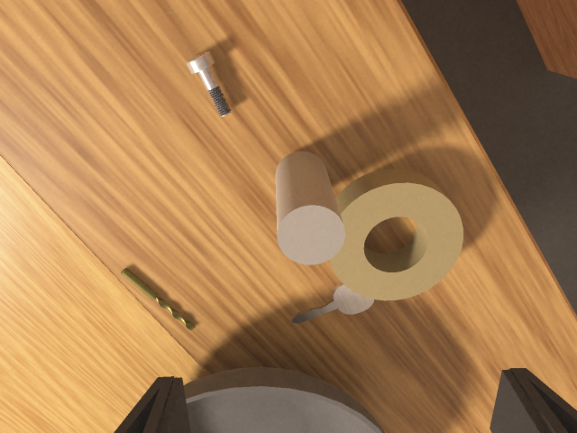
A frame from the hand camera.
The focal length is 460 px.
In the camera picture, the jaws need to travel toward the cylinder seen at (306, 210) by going up.
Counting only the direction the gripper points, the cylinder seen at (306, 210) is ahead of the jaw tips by 8.0 centimeters.
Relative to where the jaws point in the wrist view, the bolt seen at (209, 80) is 5.1 centimeters up.
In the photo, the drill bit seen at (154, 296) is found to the left of the gripper.
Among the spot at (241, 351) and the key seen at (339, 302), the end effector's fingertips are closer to the key seen at (339, 302).
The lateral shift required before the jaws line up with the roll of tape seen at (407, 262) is 5.1 centimeters right.
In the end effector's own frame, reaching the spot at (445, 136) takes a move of 6.6 centimeters right, 2.3 centimeters up and 14.4 centimeters forward.
